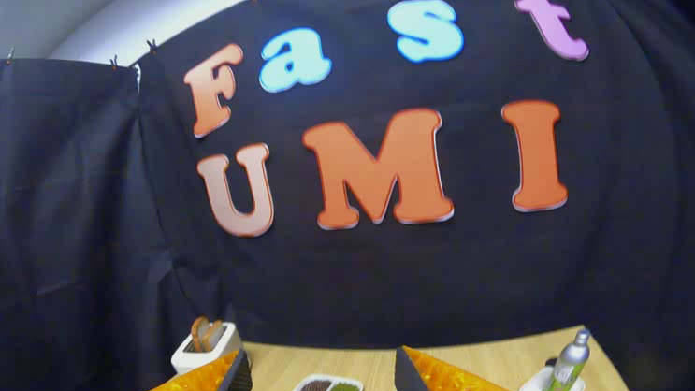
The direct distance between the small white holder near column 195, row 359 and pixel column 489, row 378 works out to 26 in.
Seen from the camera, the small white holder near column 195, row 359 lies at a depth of 20 in.
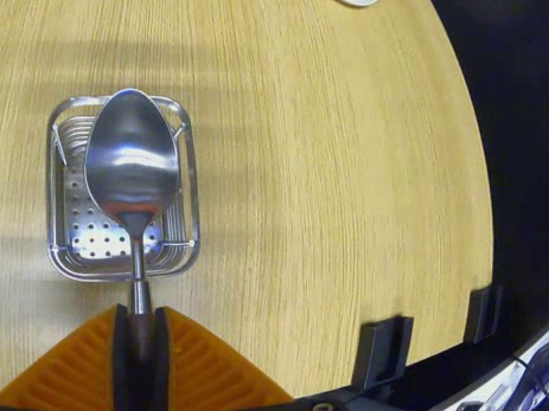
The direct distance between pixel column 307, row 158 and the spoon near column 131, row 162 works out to 8 in.
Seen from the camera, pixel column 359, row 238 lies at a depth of 14 in.
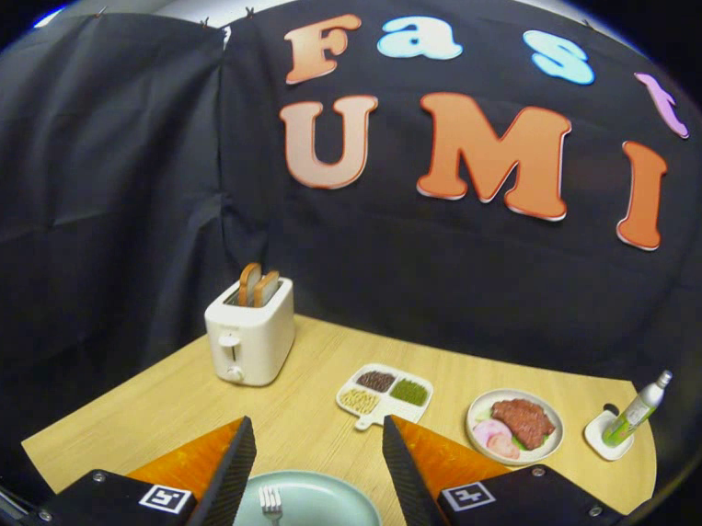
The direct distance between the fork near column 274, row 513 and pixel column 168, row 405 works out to 12 in.
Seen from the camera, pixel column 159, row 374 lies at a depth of 19 in.
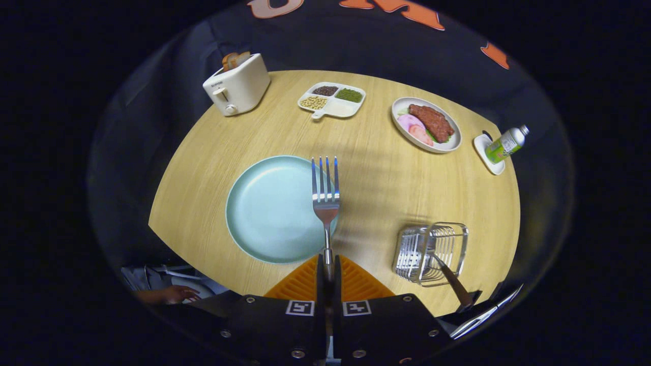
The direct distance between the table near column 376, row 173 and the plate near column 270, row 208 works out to 8 in.
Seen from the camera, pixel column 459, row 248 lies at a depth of 10 in.
